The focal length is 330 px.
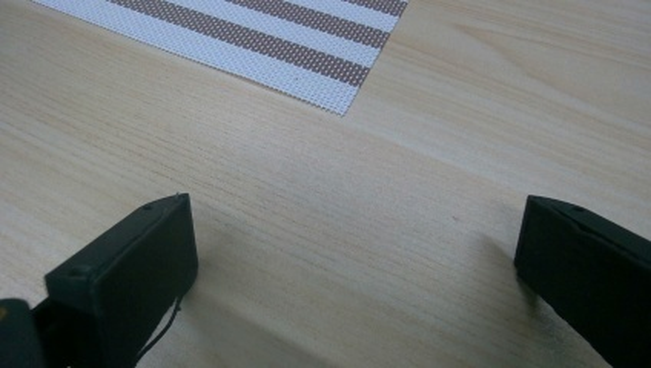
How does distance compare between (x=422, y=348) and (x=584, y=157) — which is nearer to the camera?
(x=422, y=348)

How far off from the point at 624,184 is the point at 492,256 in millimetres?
54

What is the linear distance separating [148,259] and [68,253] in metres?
0.054

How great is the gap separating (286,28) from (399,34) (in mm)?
48

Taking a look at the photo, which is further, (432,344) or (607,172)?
(607,172)

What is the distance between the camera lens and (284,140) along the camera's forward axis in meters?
0.115

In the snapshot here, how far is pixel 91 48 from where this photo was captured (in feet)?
0.448

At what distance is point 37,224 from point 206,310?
61 millimetres

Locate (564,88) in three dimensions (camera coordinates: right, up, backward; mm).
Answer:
(92, 37, -127)

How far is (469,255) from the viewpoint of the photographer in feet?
0.319

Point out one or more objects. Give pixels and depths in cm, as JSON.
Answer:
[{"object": "placemat", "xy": [269, 39], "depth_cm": 13.8}]

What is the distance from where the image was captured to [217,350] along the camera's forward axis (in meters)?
0.086

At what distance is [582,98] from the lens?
0.409 feet

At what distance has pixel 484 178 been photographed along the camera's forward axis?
0.109 metres

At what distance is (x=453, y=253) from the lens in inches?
3.83

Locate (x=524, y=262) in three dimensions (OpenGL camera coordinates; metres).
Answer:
(0.054, -0.022, -0.090)

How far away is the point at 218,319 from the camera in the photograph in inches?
3.51
